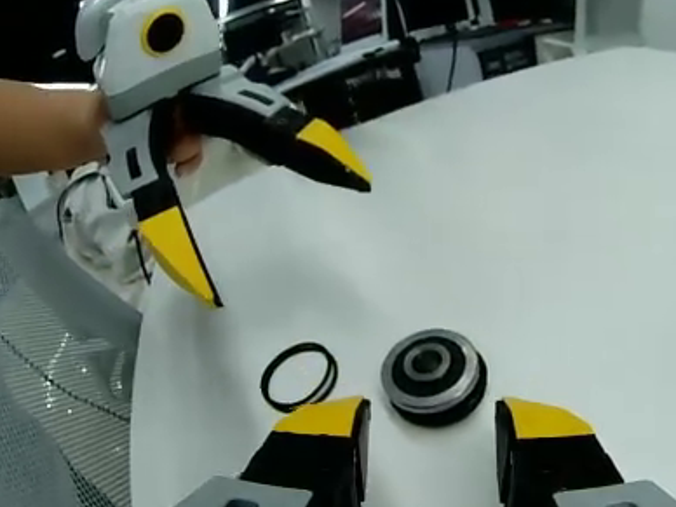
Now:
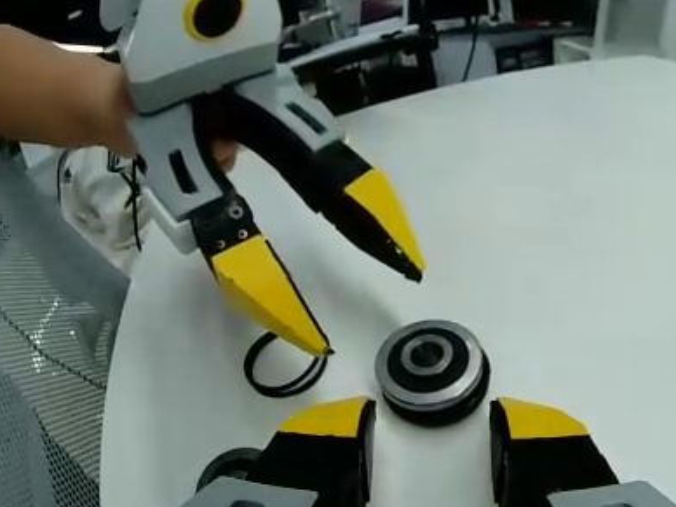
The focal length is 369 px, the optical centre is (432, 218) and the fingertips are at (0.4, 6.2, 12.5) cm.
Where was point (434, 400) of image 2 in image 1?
[435, 403]
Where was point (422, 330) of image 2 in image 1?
[422, 339]
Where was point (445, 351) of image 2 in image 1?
[443, 357]
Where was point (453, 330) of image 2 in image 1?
[451, 337]
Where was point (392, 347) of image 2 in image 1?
[396, 357]
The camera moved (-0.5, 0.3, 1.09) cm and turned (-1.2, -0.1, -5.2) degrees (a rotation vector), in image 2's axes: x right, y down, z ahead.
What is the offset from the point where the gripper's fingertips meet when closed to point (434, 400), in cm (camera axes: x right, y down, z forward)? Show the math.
In image 1: (435, 403)
Lens distortion: large, but it has little effect on this depth
With the camera's turn undone = (435, 403) rotated by (1.2, 0.1, 5.2) degrees = (419, 393)
Parallax in x = 419 - 434 = -15 px
Pixels from centre = 419 - 432 = -13 px
Depth = (focal length * move right - pixels from centre * move ahead) / parallax = (369 * (-0.5) - (-13) * 1.09) / (-15) = (-184.5 - (-14.17)) / (-15) = -170.33 / (-15) = 11.4 cm
Right of the camera ~ 0.1 cm
Down from the camera ~ 6.2 cm
Offset = (right, down, depth) - fingertips = (0.1, 6.2, 11.4) - (0.4, 6.2, 12.5) = (-0.3, 0.0, -1.1) cm
If I closed now, would that point be between the fingertips? yes
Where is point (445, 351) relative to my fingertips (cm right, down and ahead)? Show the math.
In image 1: (443, 357)
Lens distortion: small
With the camera's turn undone = (443, 357) rotated by (1.2, 0.1, 5.2) degrees = (431, 349)
Parallax in x = 431 - 445 = -14 px
Pixels from centre = 431 - 432 = -1 px
Depth = (focal length * move right - pixels from centre * move ahead) / parallax = (369 * (-0.5) - (-1) * 1.09) / (-14) = (-184.5 - (-1.09)) / (-14) = -183.41 / (-14) = 13.1 cm
Right of the camera ~ 0.5 cm
Down from the camera ~ 4.9 cm
Offset = (right, down, depth) - fingertips = (0.5, 4.9, 13.1) - (0.4, 6.2, 12.5) = (0.1, -1.3, 0.6) cm
If I closed now, would that point be between the fingertips? maybe
